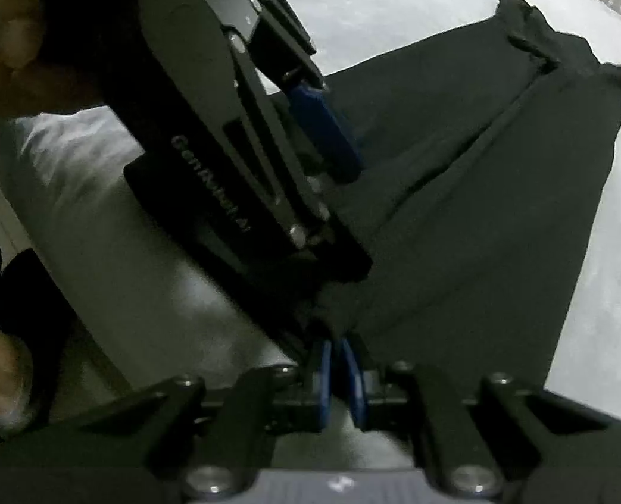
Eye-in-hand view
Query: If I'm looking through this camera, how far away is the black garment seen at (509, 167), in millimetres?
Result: 273 millimetres.
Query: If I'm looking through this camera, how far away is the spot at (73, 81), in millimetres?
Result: 122 millimetres.
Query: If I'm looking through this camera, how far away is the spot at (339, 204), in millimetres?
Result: 217 millimetres.
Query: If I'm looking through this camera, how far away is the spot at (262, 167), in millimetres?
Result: 126 millimetres.
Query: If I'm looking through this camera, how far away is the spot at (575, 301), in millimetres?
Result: 220 millimetres.
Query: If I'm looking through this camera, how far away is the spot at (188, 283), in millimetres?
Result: 181 millimetres.
